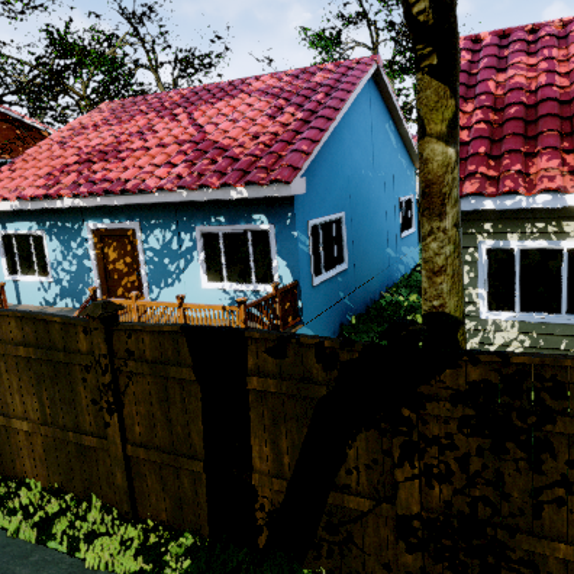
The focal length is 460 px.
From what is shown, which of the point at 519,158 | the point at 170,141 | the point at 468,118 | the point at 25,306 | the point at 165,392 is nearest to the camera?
the point at 165,392

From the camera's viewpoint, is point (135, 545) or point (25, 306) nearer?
point (135, 545)

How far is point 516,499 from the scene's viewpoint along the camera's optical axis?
11.8 feet

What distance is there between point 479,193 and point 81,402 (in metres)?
6.40

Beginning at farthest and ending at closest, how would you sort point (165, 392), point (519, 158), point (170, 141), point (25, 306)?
point (25, 306), point (170, 141), point (519, 158), point (165, 392)

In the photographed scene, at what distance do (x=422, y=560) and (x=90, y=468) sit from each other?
410cm

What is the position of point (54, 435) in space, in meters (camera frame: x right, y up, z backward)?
(-2.83, -1.80, -6.31)

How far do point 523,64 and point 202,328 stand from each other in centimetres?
801

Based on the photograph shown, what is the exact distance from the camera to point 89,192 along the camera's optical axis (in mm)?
10795

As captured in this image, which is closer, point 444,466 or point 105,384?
point 444,466

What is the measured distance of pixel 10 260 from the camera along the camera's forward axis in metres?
14.0

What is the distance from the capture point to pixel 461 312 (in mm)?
4961

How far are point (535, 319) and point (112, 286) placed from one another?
32.1ft

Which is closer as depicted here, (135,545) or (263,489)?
(263,489)

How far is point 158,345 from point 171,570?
2292 mm

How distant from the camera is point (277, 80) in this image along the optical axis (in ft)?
43.4

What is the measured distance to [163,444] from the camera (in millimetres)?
5424

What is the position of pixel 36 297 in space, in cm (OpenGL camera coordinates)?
(-681, -21, -1378)

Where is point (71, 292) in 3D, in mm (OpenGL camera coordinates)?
(-5577, -48, -13017)

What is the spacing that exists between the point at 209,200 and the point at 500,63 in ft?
22.0

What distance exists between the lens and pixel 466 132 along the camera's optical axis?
7961 millimetres

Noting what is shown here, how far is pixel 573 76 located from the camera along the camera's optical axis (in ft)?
24.7

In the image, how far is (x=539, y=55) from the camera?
8.17m
